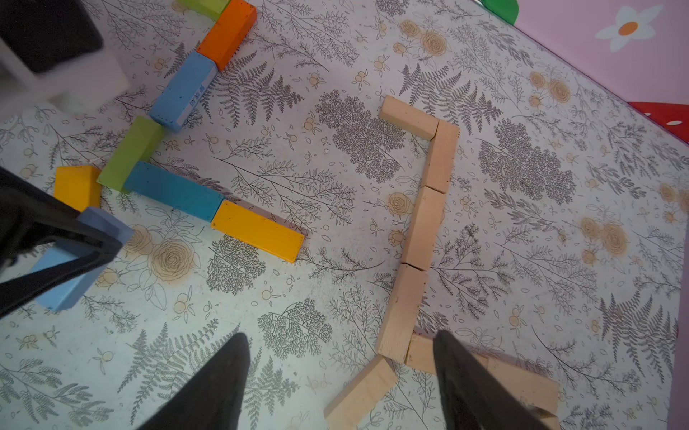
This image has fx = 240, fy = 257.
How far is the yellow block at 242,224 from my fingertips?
Approximately 7.3 inches
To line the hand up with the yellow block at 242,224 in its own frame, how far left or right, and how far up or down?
Left 4.0 inches / down 1.4 inches
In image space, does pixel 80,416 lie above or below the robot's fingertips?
Below
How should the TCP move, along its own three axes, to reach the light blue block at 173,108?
Left 7.1 inches / up 2.5 inches / forward 8.4 inches
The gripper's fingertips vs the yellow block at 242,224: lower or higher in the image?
Lower
